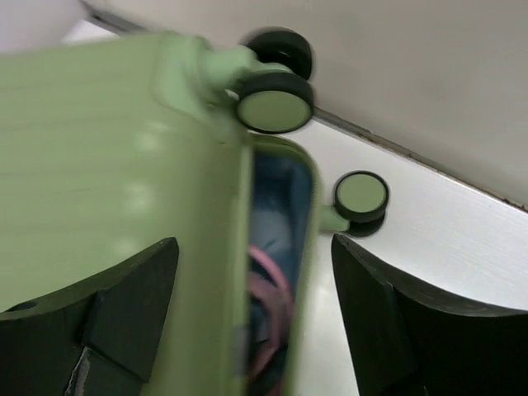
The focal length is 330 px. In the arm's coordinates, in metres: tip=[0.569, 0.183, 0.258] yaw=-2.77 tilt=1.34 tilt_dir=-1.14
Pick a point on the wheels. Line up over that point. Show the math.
Wheels: pixel (274, 110)
Going straight down, the gripper lands at: (307, 309)
Offset right in the image ≈ 0.007 m, after correcting for the viewing angle (in raw pixels, the point is left of the landing spot)
Offset up in the image ≈ 0.091 m
Image right, in the arm's axes = (cos(yaw), sin(yaw)) = (cos(-2.77), sin(-2.77)) = (-0.932, -0.363)
Image up, in the arm's axes = (-sin(yaw), cos(yaw)) = (0.363, -0.932)
Move = offset right × image right + offset up × image up = 0.007 × (-0.932, -0.363) + 0.091 × (0.363, -0.932) = (0.027, -0.087) m
New position = tip + move = (0.569, 0.183) + (0.027, -0.087) = (0.596, 0.096) m
Distance to move = √(0.027² + (-0.087)²) = 0.091 m
Lined up to begin with (within 0.02 m)? 0.091 ≥ 0.02, so no
